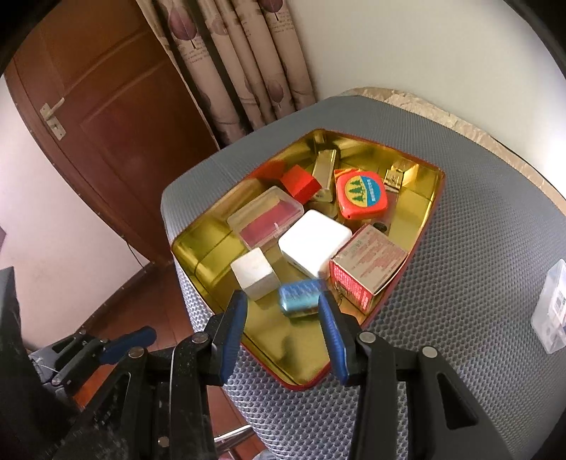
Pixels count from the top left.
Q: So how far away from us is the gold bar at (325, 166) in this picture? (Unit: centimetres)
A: 25.3 cm
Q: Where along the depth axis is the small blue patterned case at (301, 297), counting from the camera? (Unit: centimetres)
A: 15.4 cm
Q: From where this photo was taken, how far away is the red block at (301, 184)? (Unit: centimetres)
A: 23.4 cm
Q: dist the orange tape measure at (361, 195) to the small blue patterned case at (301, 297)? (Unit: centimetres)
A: 11.3 cm
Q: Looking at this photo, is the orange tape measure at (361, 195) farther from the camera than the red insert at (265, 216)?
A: no
